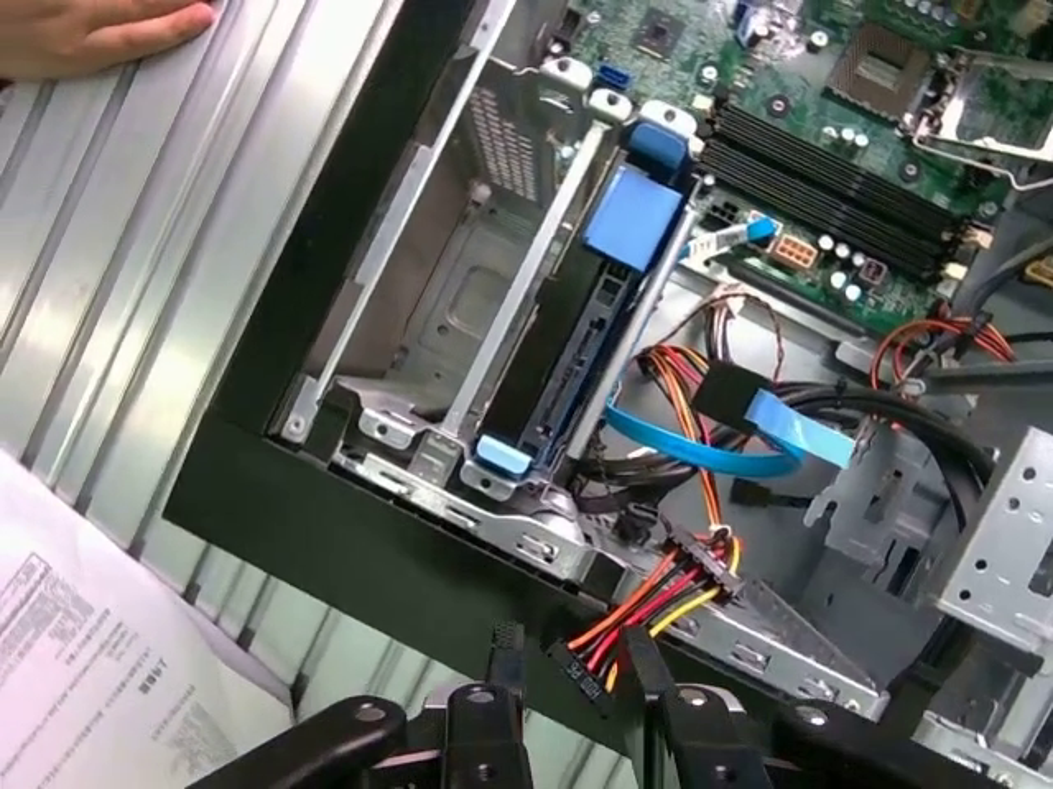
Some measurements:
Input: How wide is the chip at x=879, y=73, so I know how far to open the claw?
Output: Width-wise, the chip at x=879, y=73 comes in at 43 millimetres.
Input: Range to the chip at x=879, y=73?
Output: From the lens, the chip at x=879, y=73 is about 329 millimetres away.
